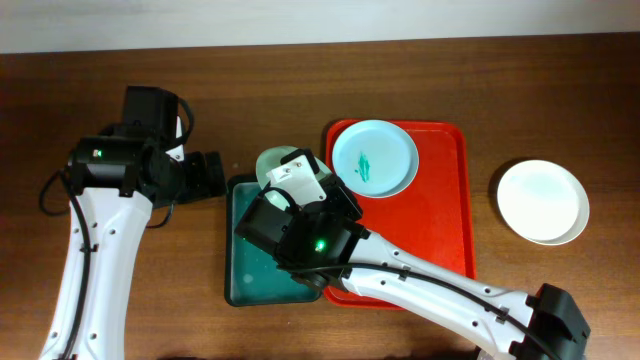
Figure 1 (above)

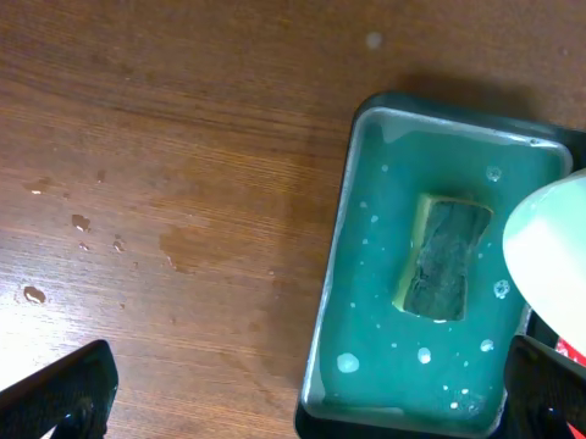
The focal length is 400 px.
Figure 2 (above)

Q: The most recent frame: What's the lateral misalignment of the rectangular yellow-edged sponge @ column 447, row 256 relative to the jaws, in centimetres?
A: right: 10.0
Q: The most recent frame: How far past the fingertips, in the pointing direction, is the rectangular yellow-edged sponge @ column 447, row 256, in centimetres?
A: 18.4
